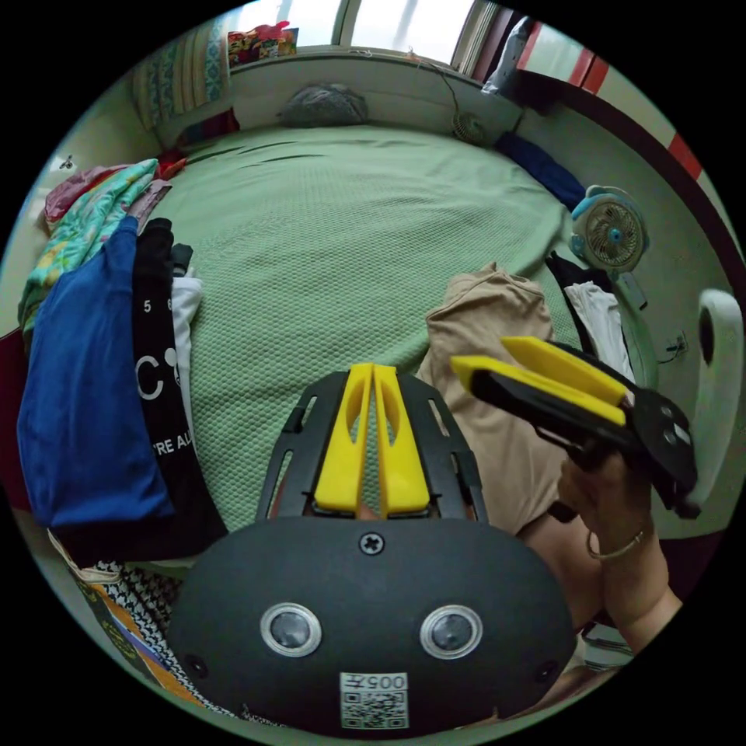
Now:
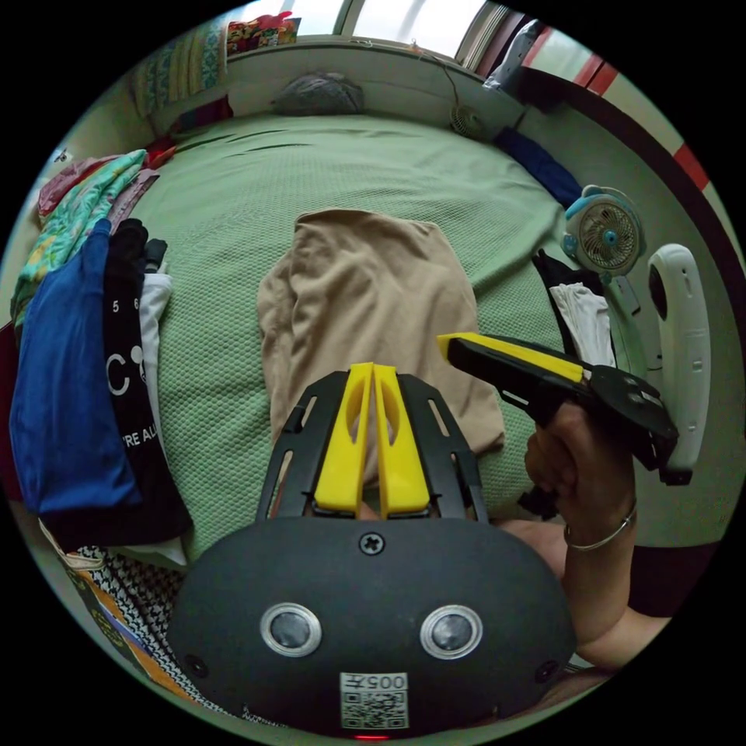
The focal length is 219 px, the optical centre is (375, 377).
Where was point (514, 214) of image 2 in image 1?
[523, 218]
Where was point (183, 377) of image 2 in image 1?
[219, 381]
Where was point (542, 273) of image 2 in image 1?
[556, 273]
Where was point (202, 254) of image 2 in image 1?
[231, 260]
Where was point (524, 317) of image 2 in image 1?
[543, 317]
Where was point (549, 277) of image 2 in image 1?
[563, 278]
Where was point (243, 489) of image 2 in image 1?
hidden
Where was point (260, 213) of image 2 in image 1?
[287, 221]
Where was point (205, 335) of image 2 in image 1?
[242, 339]
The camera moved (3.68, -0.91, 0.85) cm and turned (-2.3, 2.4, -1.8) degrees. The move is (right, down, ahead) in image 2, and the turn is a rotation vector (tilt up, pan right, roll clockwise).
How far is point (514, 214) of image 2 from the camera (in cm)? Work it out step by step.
Match in image 1: (523, 218)
Lens distortion: too large to triangulate
Depth ~ 40.8 cm
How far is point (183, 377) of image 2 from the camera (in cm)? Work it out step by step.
Match in image 1: (219, 381)
Lens distortion: too large to triangulate
Depth ~ 19.1 cm
